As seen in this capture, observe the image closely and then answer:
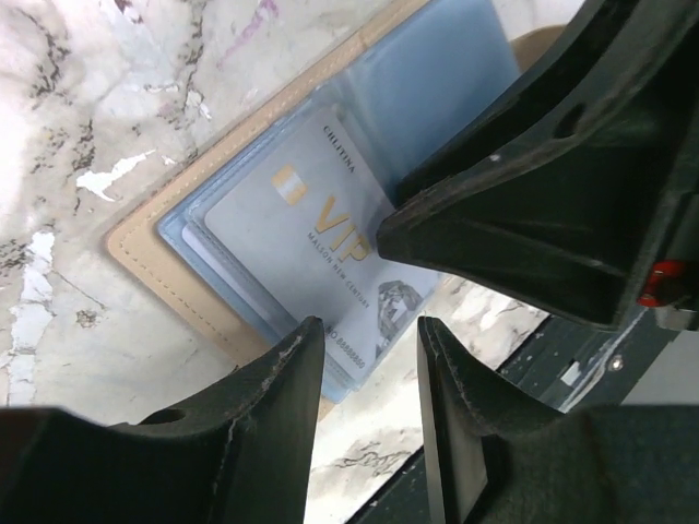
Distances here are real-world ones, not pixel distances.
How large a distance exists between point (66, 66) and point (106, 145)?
0.066 ft

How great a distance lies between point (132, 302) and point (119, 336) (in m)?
0.011

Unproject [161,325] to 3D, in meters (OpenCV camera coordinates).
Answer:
(-0.058, 0.020, 0.151)

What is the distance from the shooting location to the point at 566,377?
282mm

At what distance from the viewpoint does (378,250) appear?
163 millimetres

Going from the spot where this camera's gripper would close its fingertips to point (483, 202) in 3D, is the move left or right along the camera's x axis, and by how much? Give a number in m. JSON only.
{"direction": "right", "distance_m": 0.031}

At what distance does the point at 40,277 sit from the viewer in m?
0.133

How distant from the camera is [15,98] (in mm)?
121

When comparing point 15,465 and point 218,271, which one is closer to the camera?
point 15,465

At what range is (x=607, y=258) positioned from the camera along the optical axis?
121 millimetres

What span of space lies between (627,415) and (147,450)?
41 mm

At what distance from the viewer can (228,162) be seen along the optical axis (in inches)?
5.86

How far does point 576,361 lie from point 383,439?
0.475 ft

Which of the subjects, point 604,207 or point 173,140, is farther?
point 173,140

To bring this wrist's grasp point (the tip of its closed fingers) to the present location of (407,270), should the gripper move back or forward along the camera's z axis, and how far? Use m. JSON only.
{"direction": "forward", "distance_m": 0.037}

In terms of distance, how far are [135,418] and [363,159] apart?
0.112 m

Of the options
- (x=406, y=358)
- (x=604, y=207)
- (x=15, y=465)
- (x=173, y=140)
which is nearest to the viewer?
(x=15, y=465)

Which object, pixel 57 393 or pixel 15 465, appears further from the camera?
pixel 57 393

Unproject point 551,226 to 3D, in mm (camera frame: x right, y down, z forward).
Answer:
(57, -10, 130)

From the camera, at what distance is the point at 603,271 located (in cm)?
13.1

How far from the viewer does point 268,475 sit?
0.075m

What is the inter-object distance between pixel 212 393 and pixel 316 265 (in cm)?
7.9

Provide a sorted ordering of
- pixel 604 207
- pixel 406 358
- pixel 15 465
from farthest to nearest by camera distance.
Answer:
1. pixel 406 358
2. pixel 604 207
3. pixel 15 465

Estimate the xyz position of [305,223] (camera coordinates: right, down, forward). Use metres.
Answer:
(-0.014, -0.013, 0.158)

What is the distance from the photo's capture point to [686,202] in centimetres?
9.9

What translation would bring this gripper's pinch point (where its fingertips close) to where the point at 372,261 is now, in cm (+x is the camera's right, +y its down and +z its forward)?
(0.1, -2.1, 2.6)

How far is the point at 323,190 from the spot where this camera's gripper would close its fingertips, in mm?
48
